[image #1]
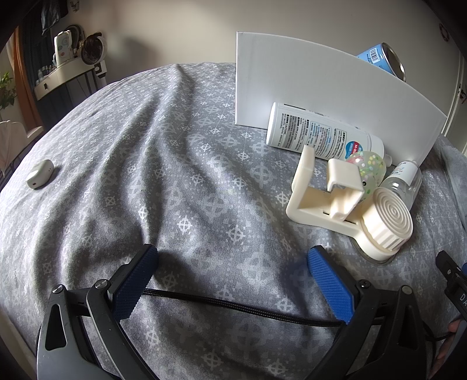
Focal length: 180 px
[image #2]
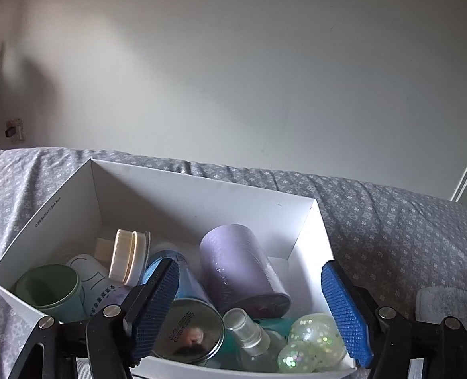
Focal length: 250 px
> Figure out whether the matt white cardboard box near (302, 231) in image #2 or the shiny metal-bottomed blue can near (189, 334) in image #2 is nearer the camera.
shiny metal-bottomed blue can
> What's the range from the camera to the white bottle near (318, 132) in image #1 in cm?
14.5
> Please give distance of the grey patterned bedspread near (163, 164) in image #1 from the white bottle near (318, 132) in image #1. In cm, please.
14.6
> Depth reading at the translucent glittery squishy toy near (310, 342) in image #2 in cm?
13.6
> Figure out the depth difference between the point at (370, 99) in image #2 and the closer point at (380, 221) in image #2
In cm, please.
57.5
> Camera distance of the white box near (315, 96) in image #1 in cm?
15.2
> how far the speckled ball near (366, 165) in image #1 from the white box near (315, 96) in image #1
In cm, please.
8.7
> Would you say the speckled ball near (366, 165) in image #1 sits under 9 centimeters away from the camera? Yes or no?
no
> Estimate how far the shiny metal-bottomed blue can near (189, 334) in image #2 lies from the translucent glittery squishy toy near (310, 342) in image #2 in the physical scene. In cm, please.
8.0
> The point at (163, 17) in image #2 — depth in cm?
80.8
